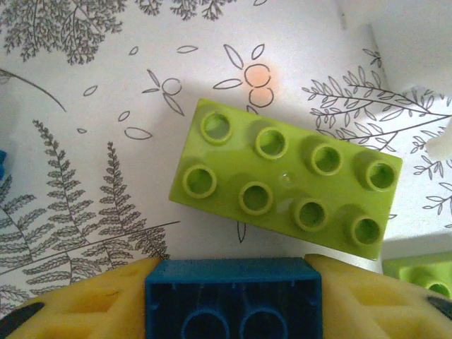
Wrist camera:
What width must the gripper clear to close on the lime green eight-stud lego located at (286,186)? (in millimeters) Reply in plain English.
The width across the lime green eight-stud lego located at (286,186) works out to 31 mm.
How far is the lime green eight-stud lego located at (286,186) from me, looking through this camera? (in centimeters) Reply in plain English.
The lime green eight-stud lego located at (286,186) has a depth from the camera of 7.8 cm.
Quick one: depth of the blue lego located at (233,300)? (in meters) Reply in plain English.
The range from the camera to the blue lego located at (233,300) is 0.077 m.
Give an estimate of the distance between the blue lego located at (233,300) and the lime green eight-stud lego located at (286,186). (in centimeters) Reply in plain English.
The blue lego located at (233,300) and the lime green eight-stud lego located at (286,186) sit about 3.5 cm from each other.
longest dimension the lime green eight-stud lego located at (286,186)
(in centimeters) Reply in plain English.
The length of the lime green eight-stud lego located at (286,186) is about 6.3 cm.
